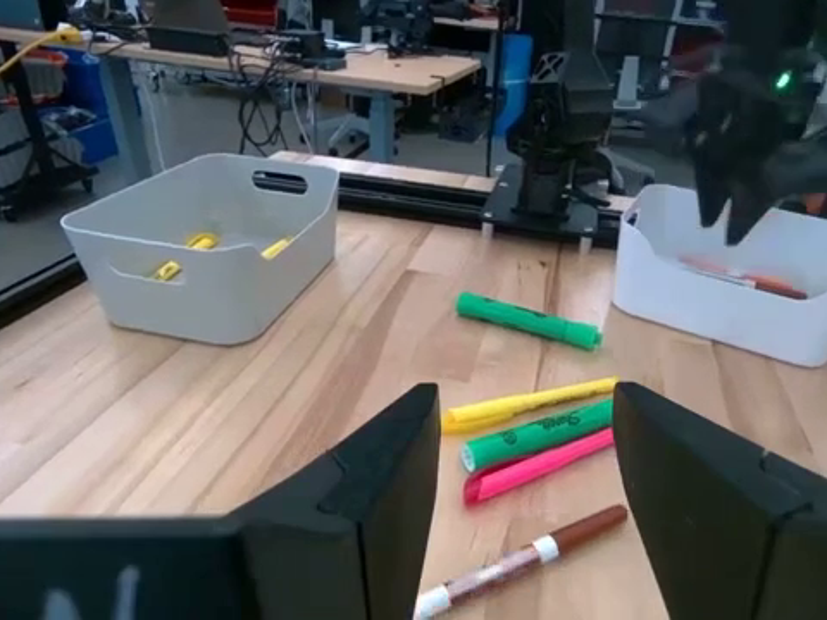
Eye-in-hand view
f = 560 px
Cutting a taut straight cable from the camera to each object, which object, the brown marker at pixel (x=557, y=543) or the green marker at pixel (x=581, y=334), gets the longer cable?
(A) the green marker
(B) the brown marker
A

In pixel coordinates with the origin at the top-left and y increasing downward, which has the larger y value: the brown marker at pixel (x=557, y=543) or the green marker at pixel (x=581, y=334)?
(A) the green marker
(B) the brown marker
B

